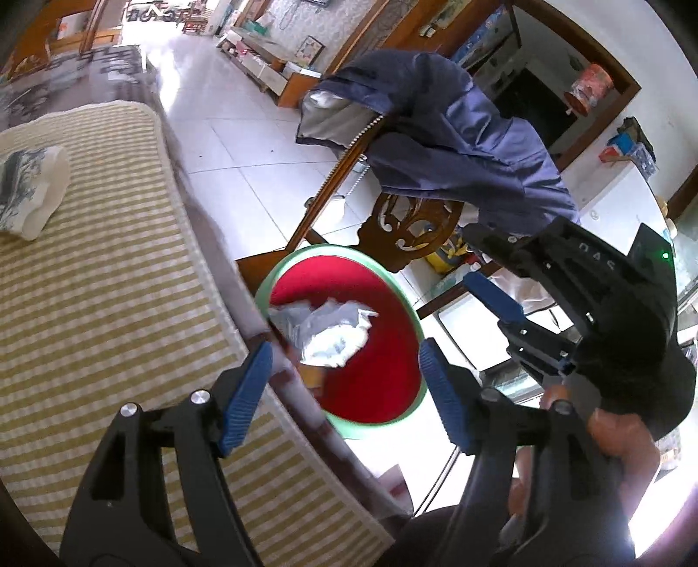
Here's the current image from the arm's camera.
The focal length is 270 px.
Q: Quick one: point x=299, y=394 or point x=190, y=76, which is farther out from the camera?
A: Point x=190, y=76
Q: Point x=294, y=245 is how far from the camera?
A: 65.6cm
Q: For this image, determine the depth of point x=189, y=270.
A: 15.7cm
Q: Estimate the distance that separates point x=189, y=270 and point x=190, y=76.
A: 271.2cm
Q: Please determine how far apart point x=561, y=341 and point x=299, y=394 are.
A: 17.7cm
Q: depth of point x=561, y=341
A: 13.1cm
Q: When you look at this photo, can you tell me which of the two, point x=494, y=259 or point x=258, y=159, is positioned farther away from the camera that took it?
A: Point x=258, y=159
